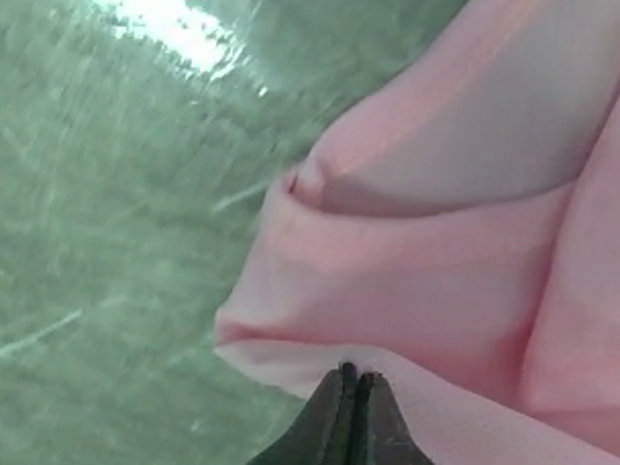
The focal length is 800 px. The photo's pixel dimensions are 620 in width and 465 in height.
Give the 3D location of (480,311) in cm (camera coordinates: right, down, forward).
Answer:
(4.4, 2.0, 20.3)

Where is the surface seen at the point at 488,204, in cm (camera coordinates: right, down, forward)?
(4.4, -0.7, 19.4)

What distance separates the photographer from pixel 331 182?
0.633ft

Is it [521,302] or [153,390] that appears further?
[153,390]

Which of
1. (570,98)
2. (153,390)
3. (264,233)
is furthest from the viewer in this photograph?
(153,390)

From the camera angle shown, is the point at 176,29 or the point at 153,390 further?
the point at 153,390

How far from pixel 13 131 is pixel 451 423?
126mm

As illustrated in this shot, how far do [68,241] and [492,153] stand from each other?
108 mm

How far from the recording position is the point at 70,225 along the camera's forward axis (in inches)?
8.10

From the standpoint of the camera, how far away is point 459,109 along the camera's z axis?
184 mm

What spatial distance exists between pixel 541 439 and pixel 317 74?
107 mm

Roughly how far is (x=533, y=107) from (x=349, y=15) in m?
0.046

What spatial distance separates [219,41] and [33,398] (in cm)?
11.9

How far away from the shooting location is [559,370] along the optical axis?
0.205 m

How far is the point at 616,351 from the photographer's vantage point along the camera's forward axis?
0.203m

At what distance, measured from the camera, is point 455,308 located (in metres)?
0.203

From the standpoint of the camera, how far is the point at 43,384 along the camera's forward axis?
23.1 cm

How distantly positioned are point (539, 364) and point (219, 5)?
0.389ft

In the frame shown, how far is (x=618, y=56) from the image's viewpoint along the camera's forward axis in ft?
0.576

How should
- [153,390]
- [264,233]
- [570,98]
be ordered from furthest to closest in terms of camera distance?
[153,390] → [264,233] → [570,98]

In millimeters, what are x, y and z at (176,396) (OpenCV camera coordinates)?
(-38, 47, 231)

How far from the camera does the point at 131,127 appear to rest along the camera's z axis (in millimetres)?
193
